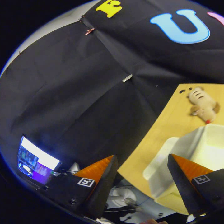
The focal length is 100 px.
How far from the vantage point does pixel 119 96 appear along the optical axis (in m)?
0.908

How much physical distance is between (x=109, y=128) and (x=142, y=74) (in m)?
0.634

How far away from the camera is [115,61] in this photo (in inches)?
33.98

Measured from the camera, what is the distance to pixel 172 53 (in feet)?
1.683

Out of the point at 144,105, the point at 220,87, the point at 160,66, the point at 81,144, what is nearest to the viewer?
the point at 220,87

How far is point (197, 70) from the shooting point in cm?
45.6

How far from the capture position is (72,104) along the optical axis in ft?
2.588

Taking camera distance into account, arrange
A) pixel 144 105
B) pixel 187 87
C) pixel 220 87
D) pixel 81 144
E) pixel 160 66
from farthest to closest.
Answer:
pixel 144 105 > pixel 81 144 > pixel 160 66 > pixel 187 87 > pixel 220 87

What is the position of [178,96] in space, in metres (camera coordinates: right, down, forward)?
(0.461, -0.139, 0.602)

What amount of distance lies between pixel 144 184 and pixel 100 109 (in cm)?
69.8

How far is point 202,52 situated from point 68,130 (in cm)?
114.2

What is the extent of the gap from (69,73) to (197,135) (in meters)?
0.926

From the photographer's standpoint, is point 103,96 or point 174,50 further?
point 103,96

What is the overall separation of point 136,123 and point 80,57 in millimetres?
901

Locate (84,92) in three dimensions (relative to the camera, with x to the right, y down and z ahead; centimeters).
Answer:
(-23.2, -18.2, 81.3)

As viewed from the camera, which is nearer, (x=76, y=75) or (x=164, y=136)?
(x=164, y=136)

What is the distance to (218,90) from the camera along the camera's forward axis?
0.339 m

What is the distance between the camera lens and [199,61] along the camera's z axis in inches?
15.28

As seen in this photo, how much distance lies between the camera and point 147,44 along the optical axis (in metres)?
0.586

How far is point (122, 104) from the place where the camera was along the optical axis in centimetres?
92.1

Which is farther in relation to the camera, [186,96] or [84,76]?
[84,76]

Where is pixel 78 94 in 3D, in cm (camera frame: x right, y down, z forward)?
(-28.6, -16.1, 79.6)

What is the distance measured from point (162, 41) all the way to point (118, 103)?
0.695 m
